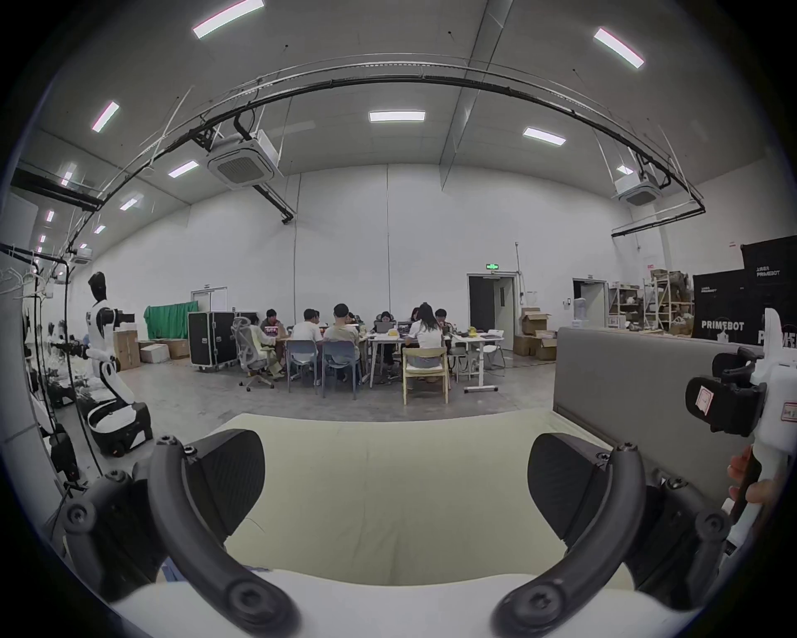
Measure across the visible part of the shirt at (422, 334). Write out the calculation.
Actual size ≈ 42.7 cm
Edge pixels: (409, 331), (442, 340)
Apparent size = √((442 - 409)² + (340 - 331)²) = 34 px
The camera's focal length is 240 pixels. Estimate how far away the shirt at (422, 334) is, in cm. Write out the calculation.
Distance from the camera = focal length · actual size / apparent size = 240 · 42.7 / 34 = 301.4 cm
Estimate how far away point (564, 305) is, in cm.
619.7
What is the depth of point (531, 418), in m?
1.138
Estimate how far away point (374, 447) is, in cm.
99.9
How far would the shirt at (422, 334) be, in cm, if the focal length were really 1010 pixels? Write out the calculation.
Distance from the camera = focal length · actual size / apparent size = 1010 · 42.7 / 34 = 1268.4 cm
